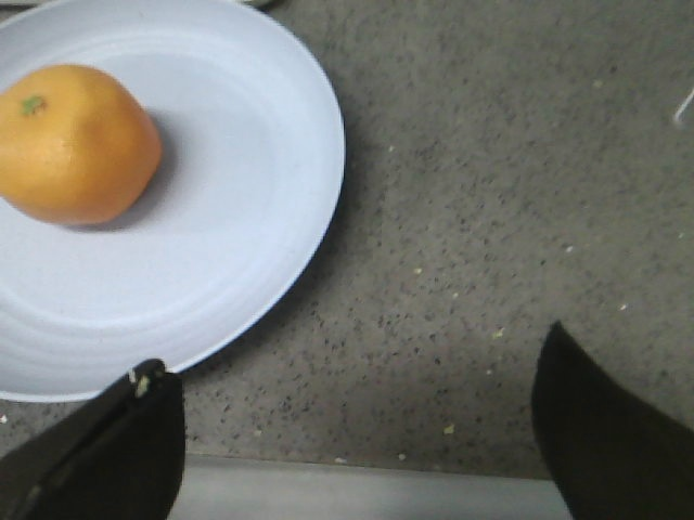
Tell me how far it is between the surface at (399, 63) and the surface at (292, 269).
[A] 14.9 centimeters
[B] 28.4 centimeters

[A] 14.9 centimeters

Next: depth of the surface at (473, 147) minus depth of the surface at (292, 269).
[A] 5.4 centimeters
[B] 3.0 centimeters

[A] 5.4 centimeters

farther from camera: the surface at (609, 463) than the surface at (673, 41)?
[A] Yes
[B] No

[B] No

What is the direct line distance between the surface at (673, 41) and the surface at (439, 179)?
[A] 16.5 centimeters
[B] 24.0 centimeters
[C] 34.8 centimeters

[A] 16.5 centimeters

Tell me how far into the scene the surface at (399, 63) sits, measured from the camera.
[A] 30.6 centimeters
[B] 59.7 centimeters

[A] 30.6 centimeters

Please determine how far apart the surface at (397, 31) and the surface at (609, 463) are.
[A] 28.2 centimeters
[B] 48.3 centimeters
[C] 82.6 centimeters

[A] 28.2 centimeters

i need the depth for the surface at (439, 179)
[A] 15.1 centimeters
[B] 27.3 centimeters

[B] 27.3 centimeters

Estimate how far from the lens the surface at (397, 31) is.
[A] 31.6 centimeters
[B] 19.4 centimeters

[A] 31.6 centimeters

